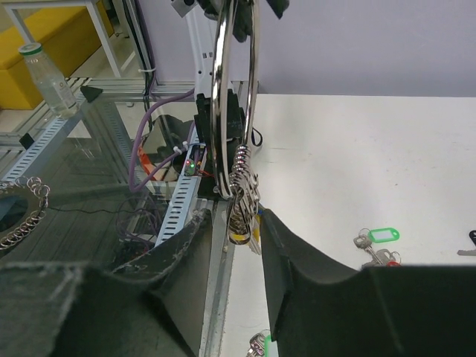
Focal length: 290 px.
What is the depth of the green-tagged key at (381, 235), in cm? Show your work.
True size: about 4.8 cm
Edges: (368, 237), (398, 233)
Size in pixels = sqrt((398 - 368)^2 + (237 - 233)^2) = 30 px
Distance = focal length * true size / size in pixels = 290 * 4.8 / 30 = 46.4 cm
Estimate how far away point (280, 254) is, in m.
0.09
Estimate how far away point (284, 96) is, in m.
0.73
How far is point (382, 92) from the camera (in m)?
0.76
